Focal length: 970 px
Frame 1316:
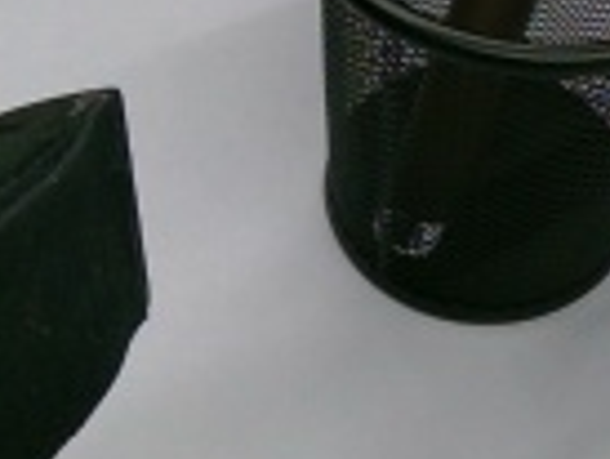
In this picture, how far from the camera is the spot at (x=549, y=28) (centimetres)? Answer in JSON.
{"result_cm": 24.3}

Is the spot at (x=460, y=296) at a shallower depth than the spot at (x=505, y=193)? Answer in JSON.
{"result": false}

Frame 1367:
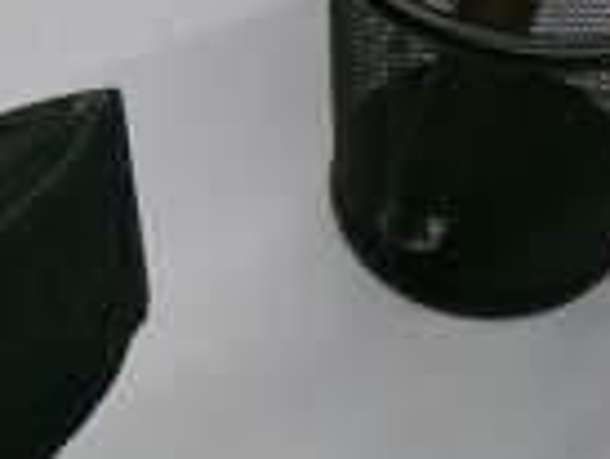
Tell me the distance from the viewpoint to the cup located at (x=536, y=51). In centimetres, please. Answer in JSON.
{"result_cm": 15.9}

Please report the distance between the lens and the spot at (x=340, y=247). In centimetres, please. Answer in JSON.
{"result_cm": 25.5}

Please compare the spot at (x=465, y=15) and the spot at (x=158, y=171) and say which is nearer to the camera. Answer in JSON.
{"result": "spot at (x=465, y=15)"}

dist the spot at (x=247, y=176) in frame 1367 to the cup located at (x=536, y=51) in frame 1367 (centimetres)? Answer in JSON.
{"result_cm": 12.3}

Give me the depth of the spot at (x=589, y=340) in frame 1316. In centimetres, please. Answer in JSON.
{"result_cm": 23.5}

